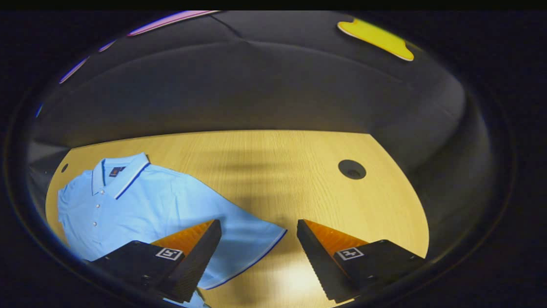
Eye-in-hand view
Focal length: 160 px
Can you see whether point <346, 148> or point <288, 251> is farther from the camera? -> Point <346, 148>
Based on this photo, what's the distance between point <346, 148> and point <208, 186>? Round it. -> 29 centimeters
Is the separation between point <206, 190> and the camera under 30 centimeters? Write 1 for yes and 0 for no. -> 1
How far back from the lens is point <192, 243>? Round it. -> 9 centimeters
